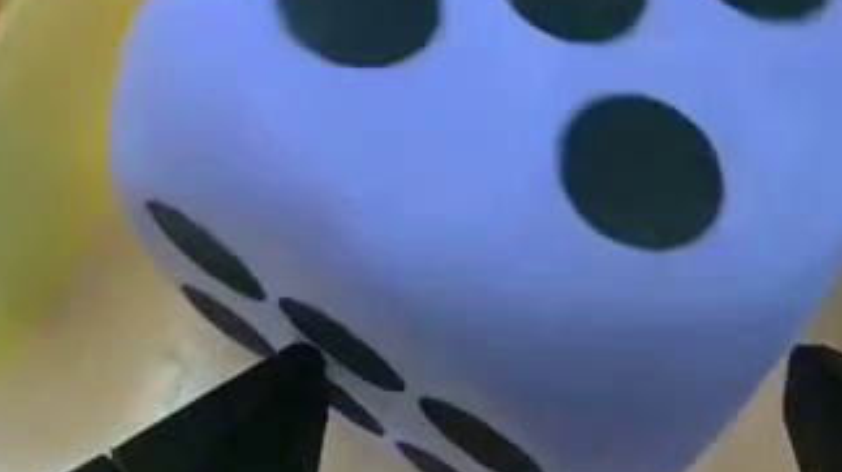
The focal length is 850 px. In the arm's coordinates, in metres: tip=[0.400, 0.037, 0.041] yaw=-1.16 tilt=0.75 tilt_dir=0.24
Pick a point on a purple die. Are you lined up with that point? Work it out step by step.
Purple die: pixel (514, 89)
Spot straight below the gripper: (571, 379)
Error right in the picture ≈ -0.014 m
Error up in the picture ≈ 0.018 m
Picture right, in the arm's axes = (cos(yaw), sin(yaw)) = (cos(-1.16), sin(-1.16)) = (0.399, -0.917)
Picture up, in the arm's axes = (-sin(yaw), cos(yaw)) = (0.917, 0.399)
Move = error right · picture right + error up · picture up = -0.014 · (0.399, -0.917) + 0.018 · (0.917, 0.399) = (0.011, 0.020) m
New position = tip + move = (0.400, 0.037) + (0.011, 0.020) = (0.411, 0.057) m
Length of the move = √(0.011² + 0.020²) = 0.023 m
Lined up (within 0.02 m)? 0.023 ≥ 0.02, so no
